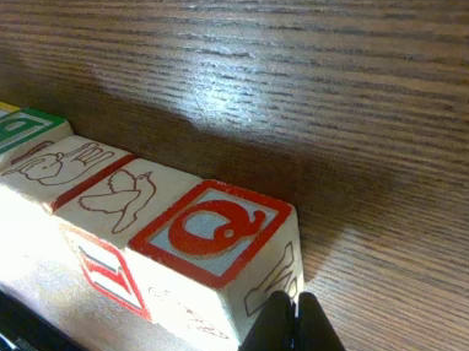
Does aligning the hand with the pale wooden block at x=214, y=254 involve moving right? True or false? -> False.
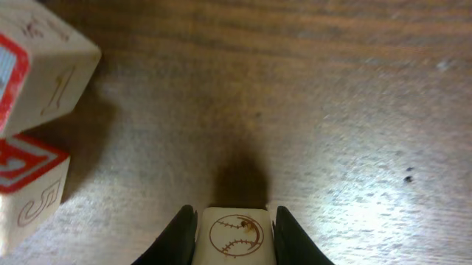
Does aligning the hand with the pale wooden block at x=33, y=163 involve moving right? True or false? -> False.
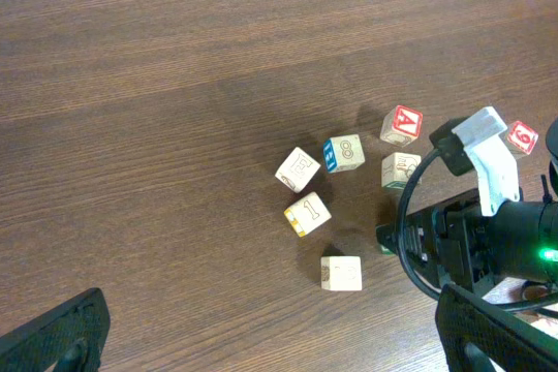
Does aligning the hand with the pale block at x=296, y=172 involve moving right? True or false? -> True.
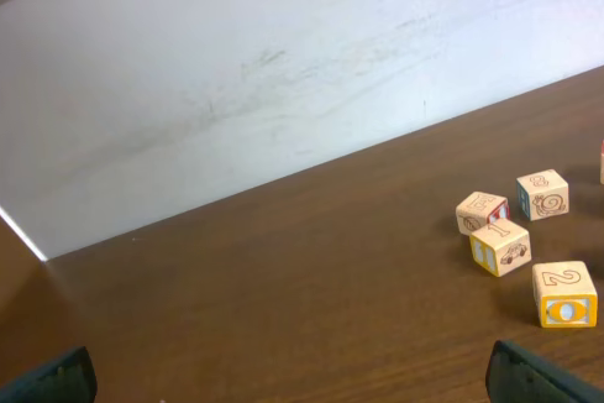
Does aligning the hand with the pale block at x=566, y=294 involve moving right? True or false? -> True.
